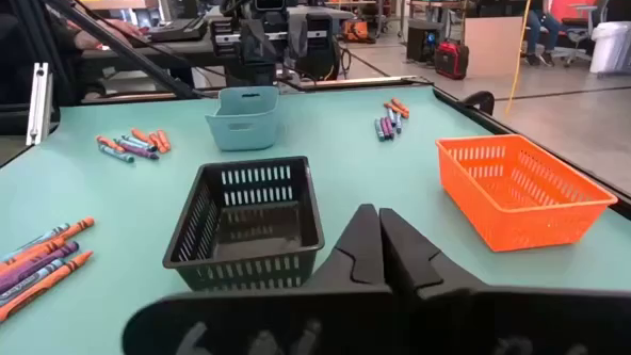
[request] After a vertical cut through the gripper's center, which piece, right or left, should I keep to hold on to the purple crayon at pixel x=36, y=263?
[reply] left
[request] After giving the photo a quarter turn to the left, is the gripper below or above the purple crayon at pixel x=36, y=263?
[reply] above
